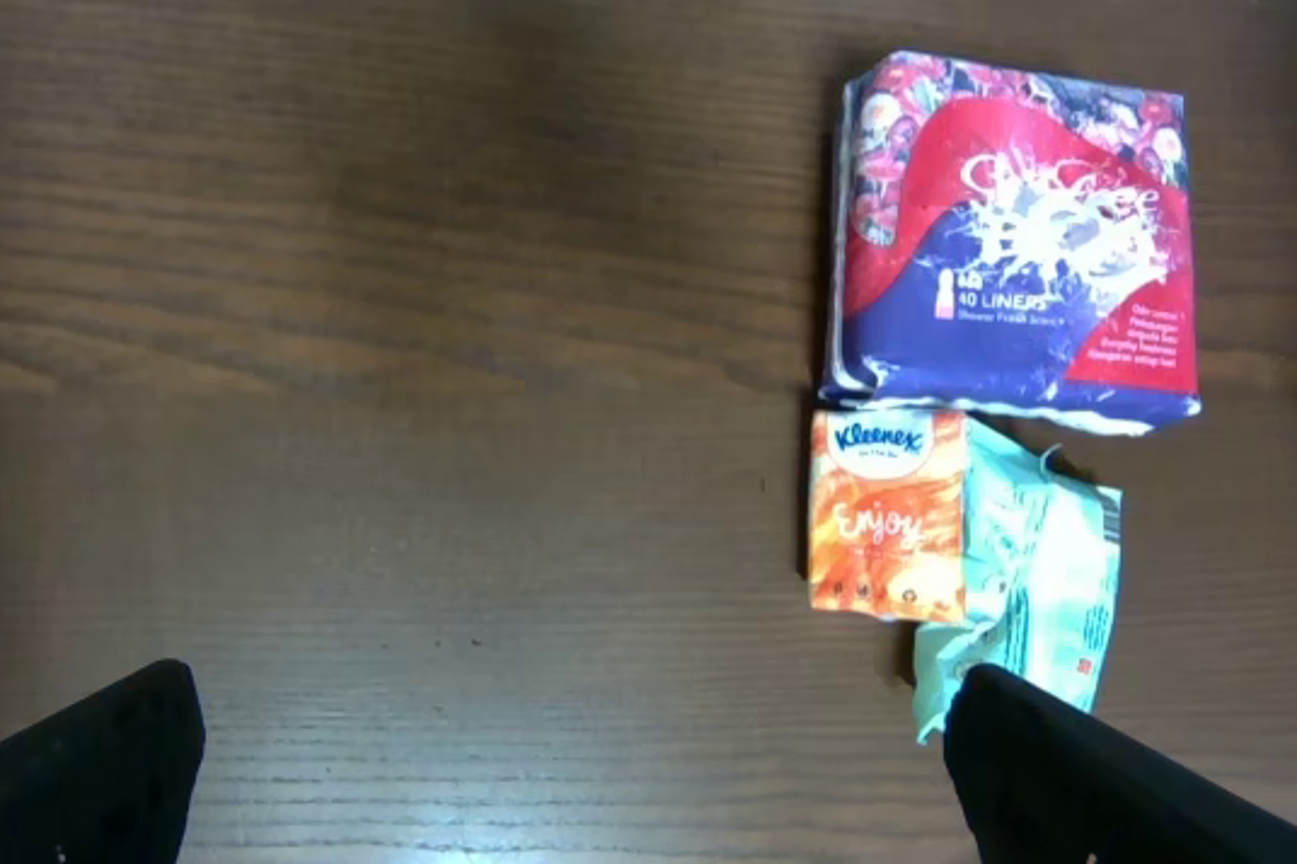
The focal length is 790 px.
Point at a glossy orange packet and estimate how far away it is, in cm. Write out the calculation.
Location: (889, 453)
Edges: (885, 617), (891, 409)
Size in the image = √((891 − 885)² + (617 − 409)²) = 208 px
Real size ≈ 7.4 cm
Depth = focal length × real size / size in the image = 790 × 7.4 / 208 = 28.1 cm
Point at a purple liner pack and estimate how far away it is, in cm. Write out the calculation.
Location: (1012, 235)
Edges: (835, 224), (1191, 262)
Size in the image = √((1191 − 835)² + (262 − 224)²) = 358 px
Real size ≈ 12.6 cm
Depth = focal length × real size / size in the image = 790 × 12.6 / 358 = 27.8 cm
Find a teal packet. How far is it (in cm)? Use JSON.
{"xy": [1044, 521], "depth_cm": 28.6}
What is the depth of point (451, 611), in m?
0.28
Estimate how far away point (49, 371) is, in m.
0.27
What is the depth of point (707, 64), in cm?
31.7
